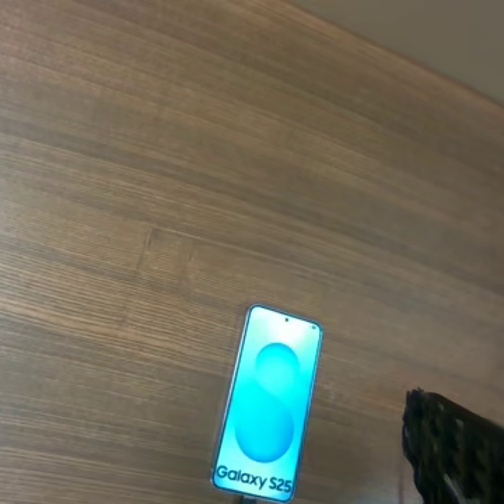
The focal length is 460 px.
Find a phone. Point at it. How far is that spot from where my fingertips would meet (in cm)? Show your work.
Where the fingertips would meet: at (197, 413), depth ≈ 9.5 cm
Phone: at (273, 378), depth ≈ 37.7 cm
Forward = object depth − fingertip depth = 37.7 − 9.5 = 28.2 cm
Right of the fingertips ≈ 6.1 cm
Down from the fingertips ≈ 7.1 cm
Total distance = √(forward² + right² + down²) = √(28.2² + 6.1² + 7.1²) = 29.7 cm
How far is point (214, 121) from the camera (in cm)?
42.4
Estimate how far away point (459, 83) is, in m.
0.532
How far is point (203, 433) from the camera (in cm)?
35.7
